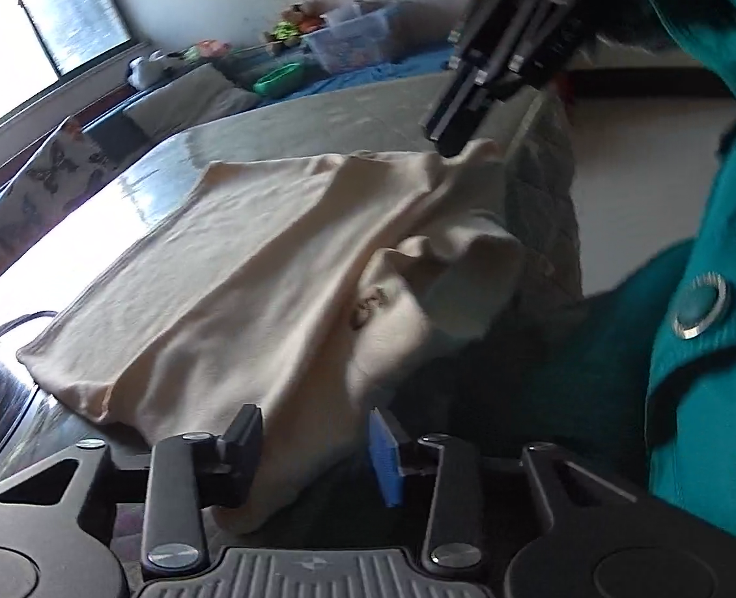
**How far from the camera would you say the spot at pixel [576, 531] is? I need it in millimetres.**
roughly 63mm

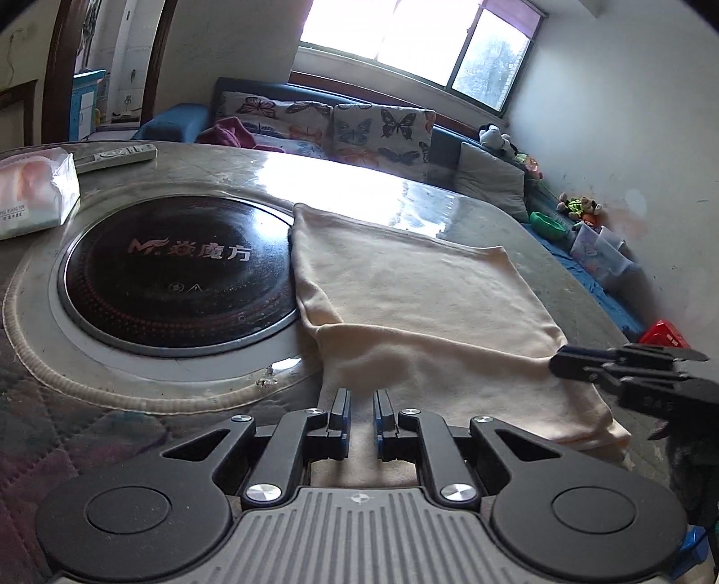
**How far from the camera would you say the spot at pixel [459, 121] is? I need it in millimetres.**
roughly 2537mm

